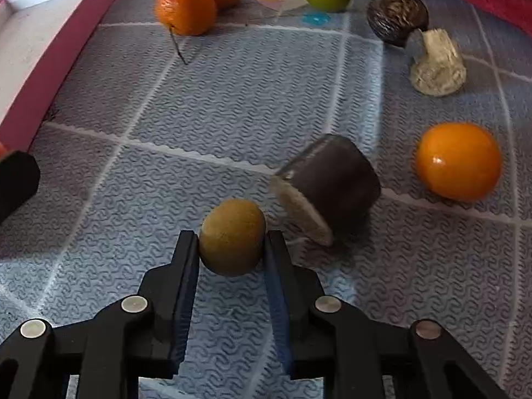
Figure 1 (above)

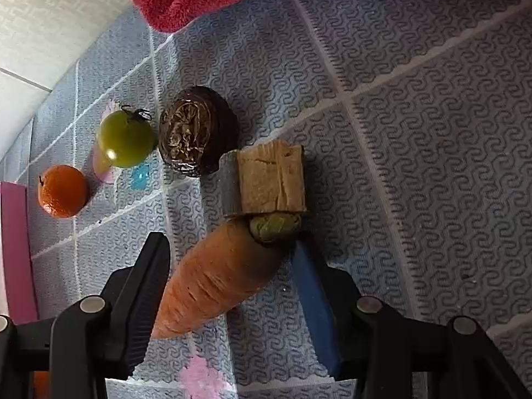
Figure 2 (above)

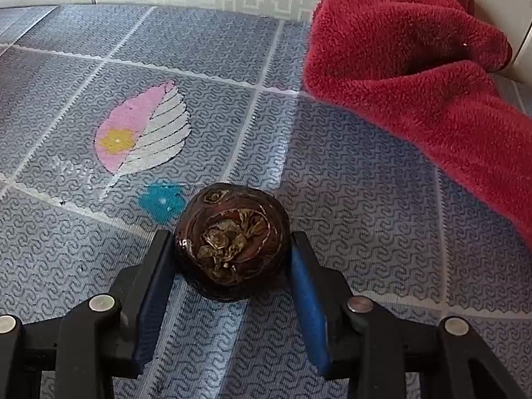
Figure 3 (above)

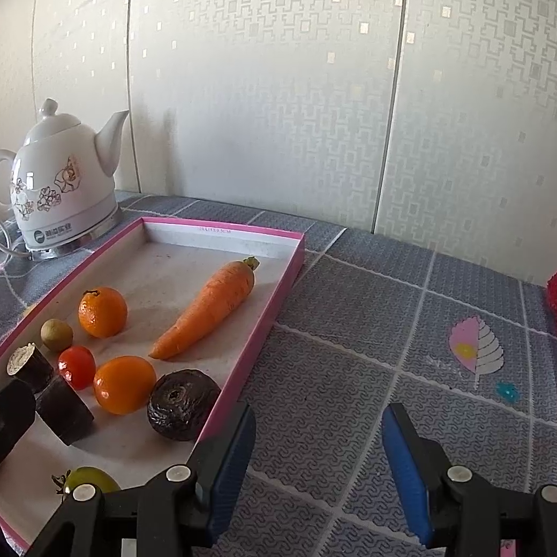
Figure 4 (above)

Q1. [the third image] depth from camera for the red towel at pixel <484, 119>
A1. Around 5 inches.

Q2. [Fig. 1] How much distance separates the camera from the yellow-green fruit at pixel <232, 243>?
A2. 4 inches, roughly.

